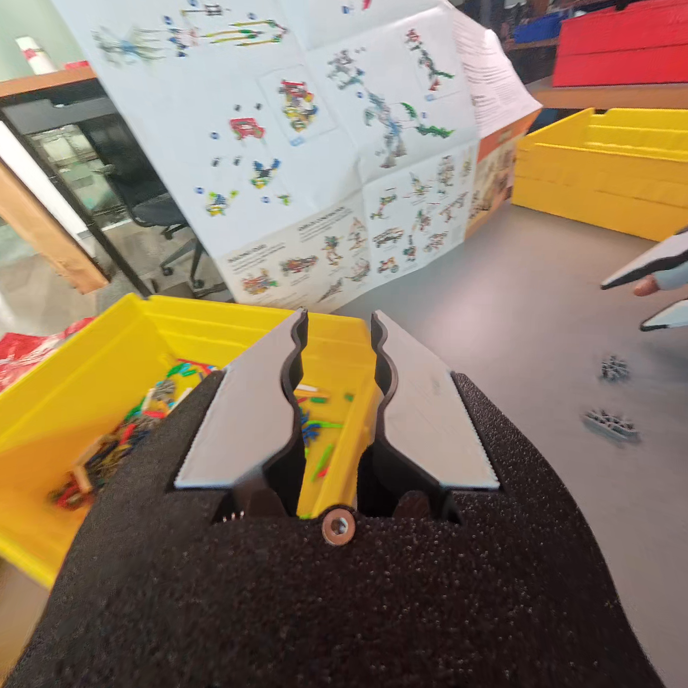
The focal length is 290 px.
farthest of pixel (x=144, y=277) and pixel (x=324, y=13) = pixel (x=144, y=277)
